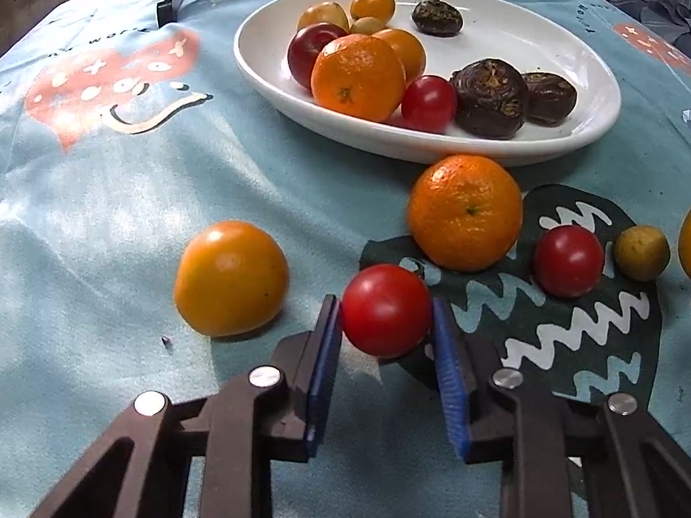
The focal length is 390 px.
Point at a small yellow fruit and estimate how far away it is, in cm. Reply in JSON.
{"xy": [640, 248], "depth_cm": 14.6}
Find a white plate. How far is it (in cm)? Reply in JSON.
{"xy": [504, 31], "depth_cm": 30.9}
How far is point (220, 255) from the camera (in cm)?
11.2
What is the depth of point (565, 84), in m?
0.21
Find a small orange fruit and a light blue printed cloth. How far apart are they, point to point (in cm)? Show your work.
Small orange fruit: pixel (466, 203), depth ≈ 13.4 cm
Light blue printed cloth: pixel (65, 197), depth ≈ 15.2 cm
Gap in the image plane ≈ 19.8 cm
Depth gap = 15.2 − 13.4 = 1.8 cm
Straight-line distance = √(gap in the image plane² + depth gap²) = √(19.8² + 1.8²) = 19.9 cm
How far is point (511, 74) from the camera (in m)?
0.19
